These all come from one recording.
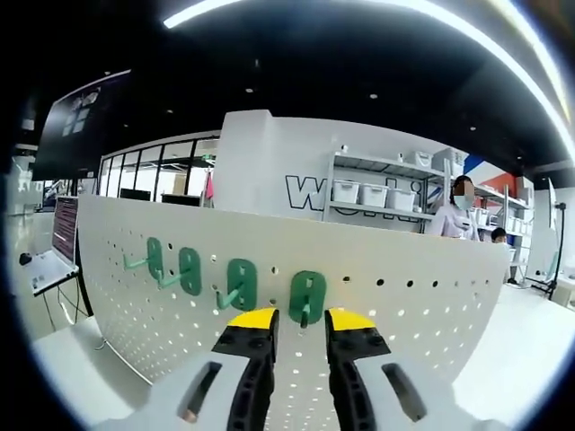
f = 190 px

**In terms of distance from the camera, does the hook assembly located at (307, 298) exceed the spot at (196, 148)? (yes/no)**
no

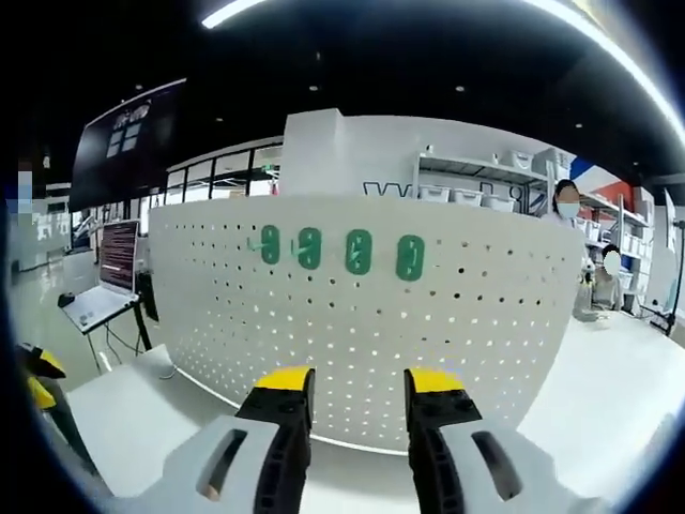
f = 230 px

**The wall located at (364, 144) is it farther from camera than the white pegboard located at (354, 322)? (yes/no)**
yes

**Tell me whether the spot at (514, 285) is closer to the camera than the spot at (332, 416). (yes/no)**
yes

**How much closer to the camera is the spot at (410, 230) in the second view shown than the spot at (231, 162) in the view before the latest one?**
2.339 metres

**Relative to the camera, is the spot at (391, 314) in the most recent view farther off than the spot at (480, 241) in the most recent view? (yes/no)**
yes

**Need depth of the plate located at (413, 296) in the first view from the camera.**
0.122 metres

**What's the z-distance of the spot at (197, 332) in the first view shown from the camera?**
0.148 metres

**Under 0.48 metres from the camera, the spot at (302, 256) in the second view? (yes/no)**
yes

